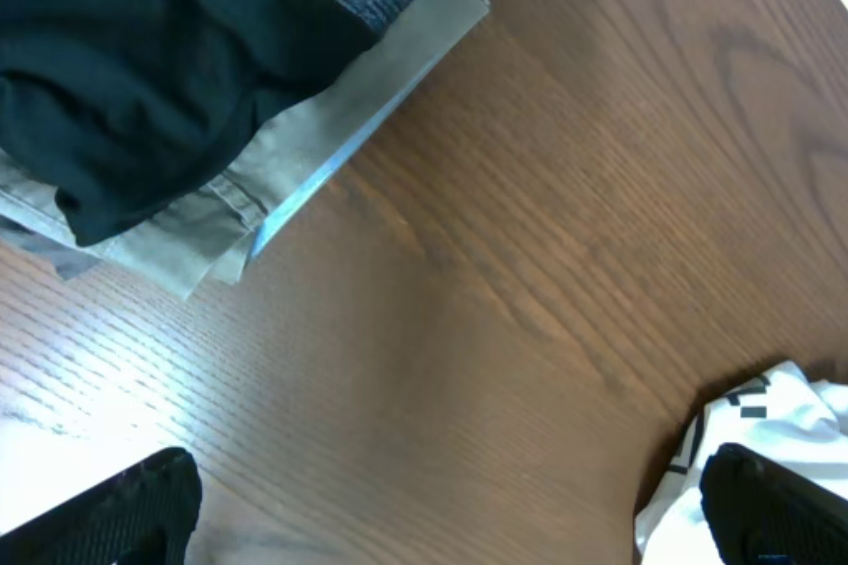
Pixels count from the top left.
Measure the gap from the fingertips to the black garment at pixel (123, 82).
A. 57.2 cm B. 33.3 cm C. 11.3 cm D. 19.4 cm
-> D.
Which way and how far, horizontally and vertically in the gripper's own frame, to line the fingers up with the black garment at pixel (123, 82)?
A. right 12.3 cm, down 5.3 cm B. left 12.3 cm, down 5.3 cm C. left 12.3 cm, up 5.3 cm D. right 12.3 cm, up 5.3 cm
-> C.
